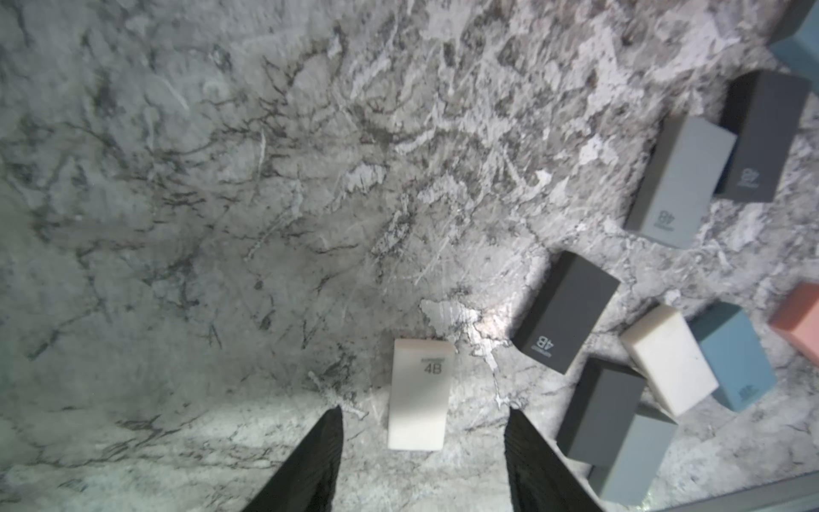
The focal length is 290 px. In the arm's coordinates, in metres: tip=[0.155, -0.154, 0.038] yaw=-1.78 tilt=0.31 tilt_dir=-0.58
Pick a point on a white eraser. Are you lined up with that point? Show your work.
White eraser: pixel (419, 394)
Spot straight below the gripper: (412, 383)
Error right in the image ≈ 0.003 m
Error up in the image ≈ -0.004 m
Image right, in the arm's axes = (cos(yaw), sin(yaw)) = (cos(-1.78), sin(-1.78)) = (-0.208, -0.978)
Image up, in the arm's axes = (-sin(yaw), cos(yaw)) = (0.978, -0.208)
Move = error right × image right + error up × image up = 0.003 × (-0.208, -0.978) + (-0.004) × (0.978, -0.208) = (-0.005, -0.002) m
Target = tip + move = (0.155, -0.154) + (-0.005, -0.002) = (0.150, -0.156) m
Distance to move = √((-0.005)² + (-0.002)²) = 0.005 m
Lined up (within 0.02 m)? 0.005 < 0.02, so yes
